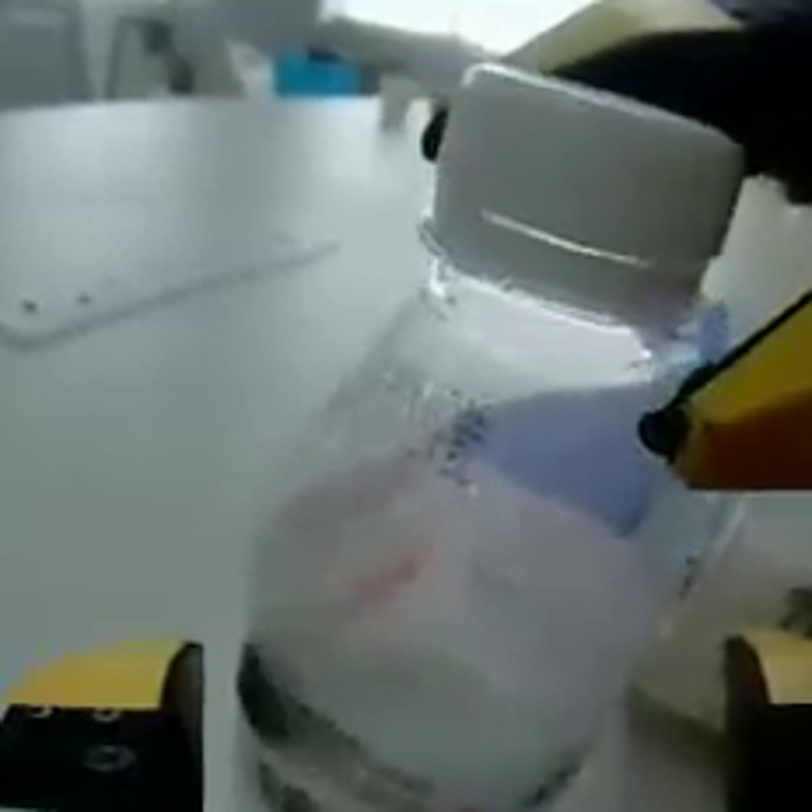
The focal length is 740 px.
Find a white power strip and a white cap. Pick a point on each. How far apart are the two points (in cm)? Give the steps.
White power strip: pixel (148, 288), depth ≈ 43.3 cm
White cap: pixel (575, 183), depth ≈ 7.1 cm
Difference across the image ≈ 19.4 cm
Depth difference = 43.3 - 7.1 = 36.2 cm
Total distance = √(difference across the image² + depth difference²) = √(19.4² + 36.2²) = 41.1 cm
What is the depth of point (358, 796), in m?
0.091
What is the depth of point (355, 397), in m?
0.093
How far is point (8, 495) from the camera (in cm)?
23.8
